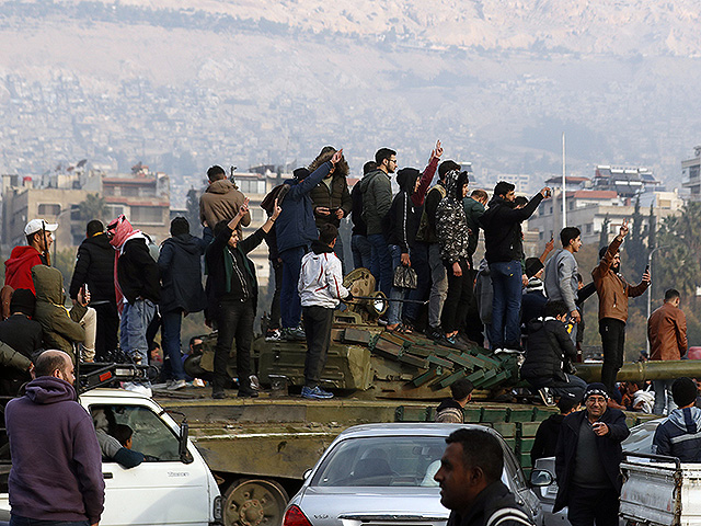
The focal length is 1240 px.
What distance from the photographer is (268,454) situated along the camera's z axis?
1259 cm

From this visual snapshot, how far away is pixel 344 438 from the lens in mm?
9266

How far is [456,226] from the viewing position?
15.3 metres

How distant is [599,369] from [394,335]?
3.06 meters

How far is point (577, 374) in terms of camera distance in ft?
52.6

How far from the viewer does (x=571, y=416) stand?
1056cm

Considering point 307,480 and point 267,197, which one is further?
point 267,197

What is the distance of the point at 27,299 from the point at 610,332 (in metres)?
7.65

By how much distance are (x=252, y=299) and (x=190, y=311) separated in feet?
4.54

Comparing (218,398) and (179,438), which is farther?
(218,398)

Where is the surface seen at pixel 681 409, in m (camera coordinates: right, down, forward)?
(2.76, 1.22, 10.34)

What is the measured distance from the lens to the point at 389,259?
16.1 m

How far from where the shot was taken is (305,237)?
1531 centimetres

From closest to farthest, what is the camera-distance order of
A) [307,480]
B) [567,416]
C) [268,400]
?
[307,480], [567,416], [268,400]

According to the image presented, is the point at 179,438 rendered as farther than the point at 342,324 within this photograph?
No

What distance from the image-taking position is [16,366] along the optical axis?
10.6 meters

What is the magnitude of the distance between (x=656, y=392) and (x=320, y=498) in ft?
33.2

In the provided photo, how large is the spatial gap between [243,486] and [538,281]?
598 cm

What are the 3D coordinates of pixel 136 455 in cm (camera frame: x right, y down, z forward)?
(-179, 161, 1038)

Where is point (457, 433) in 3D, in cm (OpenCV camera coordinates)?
(49, 78, 568)

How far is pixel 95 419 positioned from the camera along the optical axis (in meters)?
10.6

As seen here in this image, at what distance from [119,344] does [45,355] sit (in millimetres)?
7804

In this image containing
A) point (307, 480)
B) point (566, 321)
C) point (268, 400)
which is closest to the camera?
point (307, 480)
